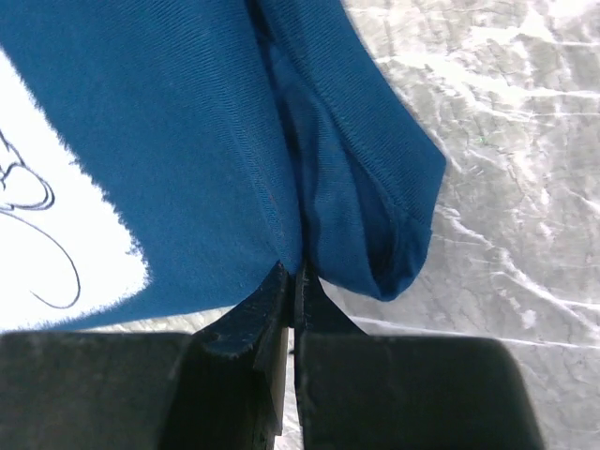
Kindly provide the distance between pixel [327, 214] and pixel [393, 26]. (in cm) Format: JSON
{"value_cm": 6.6}

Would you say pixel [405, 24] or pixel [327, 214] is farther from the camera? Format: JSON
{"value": "pixel [327, 214]"}

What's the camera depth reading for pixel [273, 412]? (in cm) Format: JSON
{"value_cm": 7.8}

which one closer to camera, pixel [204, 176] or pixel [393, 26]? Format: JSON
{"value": "pixel [393, 26]"}

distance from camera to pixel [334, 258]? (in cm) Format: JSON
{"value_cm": 14.7}

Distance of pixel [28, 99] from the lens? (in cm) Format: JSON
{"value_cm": 14.5}

